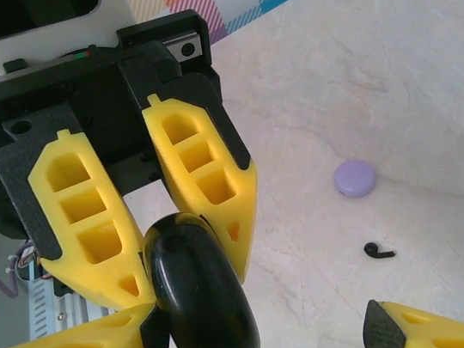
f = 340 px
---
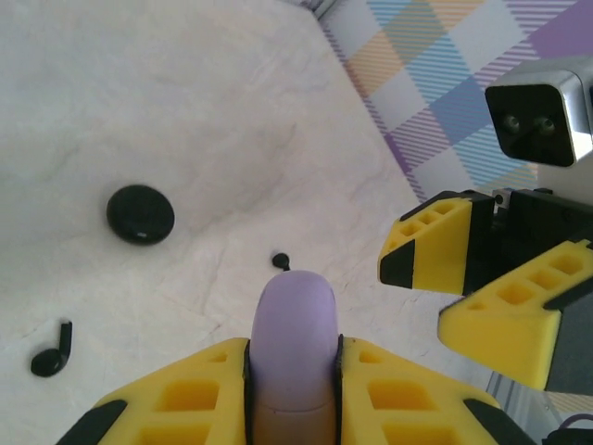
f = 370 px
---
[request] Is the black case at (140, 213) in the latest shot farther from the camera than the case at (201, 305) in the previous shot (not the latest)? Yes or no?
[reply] yes
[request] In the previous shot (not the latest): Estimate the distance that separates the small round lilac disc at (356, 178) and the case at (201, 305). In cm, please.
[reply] about 35.7 cm
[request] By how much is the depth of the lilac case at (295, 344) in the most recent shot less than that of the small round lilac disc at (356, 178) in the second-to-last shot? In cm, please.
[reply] 33.3 cm
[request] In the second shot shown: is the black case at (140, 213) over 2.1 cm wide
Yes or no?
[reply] yes
